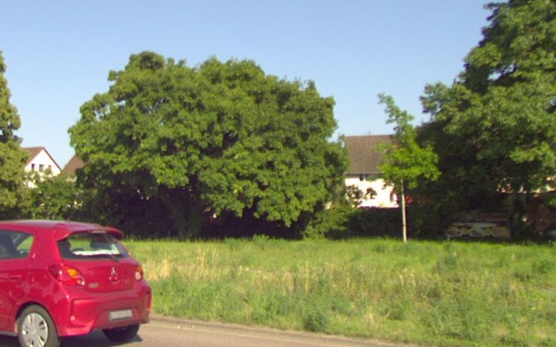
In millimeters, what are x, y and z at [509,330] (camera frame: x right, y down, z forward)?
(2676, 1838, 9295)

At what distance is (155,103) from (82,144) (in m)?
4.93

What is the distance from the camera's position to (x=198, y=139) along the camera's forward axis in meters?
34.5

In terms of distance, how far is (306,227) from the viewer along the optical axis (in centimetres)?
4650

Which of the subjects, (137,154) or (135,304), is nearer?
(135,304)

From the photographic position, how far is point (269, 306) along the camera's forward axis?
9981 mm

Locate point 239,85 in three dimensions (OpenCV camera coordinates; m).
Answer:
(-2.11, -4.54, 38.70)

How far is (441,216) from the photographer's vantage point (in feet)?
145

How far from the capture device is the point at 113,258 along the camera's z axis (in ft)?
22.6

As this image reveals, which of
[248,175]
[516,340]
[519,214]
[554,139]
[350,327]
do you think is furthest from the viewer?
[519,214]

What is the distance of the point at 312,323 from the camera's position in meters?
9.48

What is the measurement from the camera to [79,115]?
141 ft

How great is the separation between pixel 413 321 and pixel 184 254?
11.6ft

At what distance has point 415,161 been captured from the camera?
35515 millimetres

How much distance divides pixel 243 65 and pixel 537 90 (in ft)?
45.4

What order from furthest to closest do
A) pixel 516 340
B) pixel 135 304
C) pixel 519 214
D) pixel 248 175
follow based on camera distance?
pixel 519 214 > pixel 248 175 > pixel 516 340 > pixel 135 304

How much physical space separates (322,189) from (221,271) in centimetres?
3155

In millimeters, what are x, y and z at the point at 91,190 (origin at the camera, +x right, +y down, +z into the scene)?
(-11151, 986, 41958)

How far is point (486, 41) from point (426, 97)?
13.3ft

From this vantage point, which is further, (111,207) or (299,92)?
(111,207)

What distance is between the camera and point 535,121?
32.0 m

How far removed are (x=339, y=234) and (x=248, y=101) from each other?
498 inches

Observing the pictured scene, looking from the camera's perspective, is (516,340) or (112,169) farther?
(112,169)
